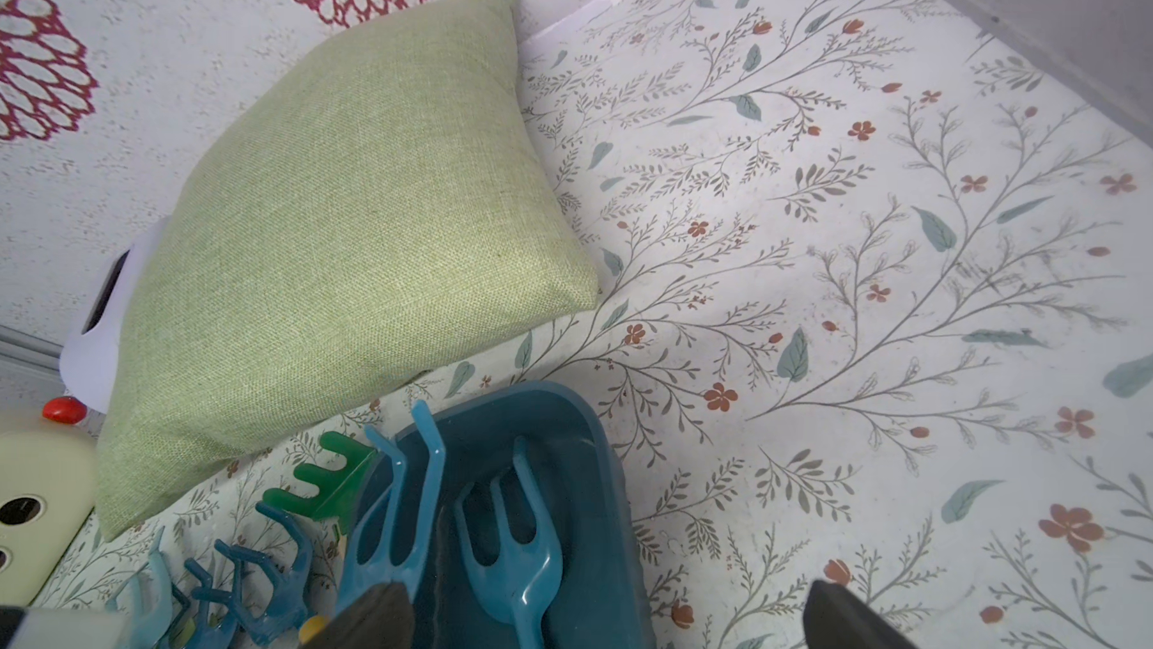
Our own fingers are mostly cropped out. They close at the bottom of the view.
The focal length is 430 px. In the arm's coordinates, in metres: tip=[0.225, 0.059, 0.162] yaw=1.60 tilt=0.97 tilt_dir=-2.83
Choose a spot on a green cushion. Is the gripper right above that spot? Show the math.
Green cushion: pixel (371, 242)
Going straight down, the gripper lands at: (722, 598)
Gap right in the image: about -0.176 m
Gap up in the image: about 0.182 m
Image right, in the arm's axes = (cos(yaw), sin(yaw)) = (cos(1.60), sin(1.60)) = (-0.029, 1.000)
Image up, in the arm's axes = (-sin(yaw), cos(yaw)) = (-1.000, -0.029)
Move = gap right * image right + gap up * image up = -0.176 * (-0.029, 1.000) + 0.182 * (-1.000, -0.029) = (-0.177, -0.181) m
New position = tip + move = (0.225, 0.059) + (-0.177, -0.181) = (0.048, -0.122) m
Distance to move = sqrt((-0.177)^2 + (-0.181)^2) = 0.253 m
Lined up (within 0.02 m)? 0.253 >= 0.02, so no
